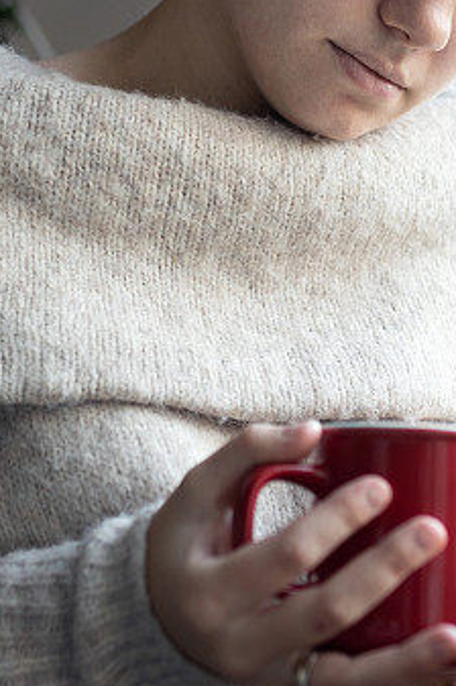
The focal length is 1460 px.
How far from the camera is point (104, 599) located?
65 cm

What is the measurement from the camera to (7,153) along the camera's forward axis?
81 cm

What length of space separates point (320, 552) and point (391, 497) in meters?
0.04

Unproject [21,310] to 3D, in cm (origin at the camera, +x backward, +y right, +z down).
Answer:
(-78, -11, -2)

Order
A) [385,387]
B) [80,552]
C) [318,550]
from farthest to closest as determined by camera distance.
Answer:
[385,387]
[80,552]
[318,550]

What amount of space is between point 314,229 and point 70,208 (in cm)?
14

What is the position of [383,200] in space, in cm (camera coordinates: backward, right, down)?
(-84, 9, -8)

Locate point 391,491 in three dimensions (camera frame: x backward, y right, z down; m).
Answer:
(-0.59, 0.06, 0.06)

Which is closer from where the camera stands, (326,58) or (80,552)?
(80,552)

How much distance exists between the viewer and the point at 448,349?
33.2 inches

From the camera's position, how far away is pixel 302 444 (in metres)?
0.57

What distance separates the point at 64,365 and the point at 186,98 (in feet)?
0.73

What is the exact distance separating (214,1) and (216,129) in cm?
16

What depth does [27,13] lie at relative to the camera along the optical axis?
2409 mm

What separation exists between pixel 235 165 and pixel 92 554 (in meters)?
0.25

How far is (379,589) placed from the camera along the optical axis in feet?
1.85

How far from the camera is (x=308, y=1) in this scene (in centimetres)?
80

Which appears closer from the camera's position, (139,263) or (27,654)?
(27,654)

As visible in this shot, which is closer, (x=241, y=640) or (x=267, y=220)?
(x=241, y=640)

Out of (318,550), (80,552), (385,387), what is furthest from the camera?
(385,387)

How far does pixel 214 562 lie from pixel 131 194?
11.2 inches

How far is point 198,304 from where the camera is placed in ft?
2.66

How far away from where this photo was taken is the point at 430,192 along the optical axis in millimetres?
866
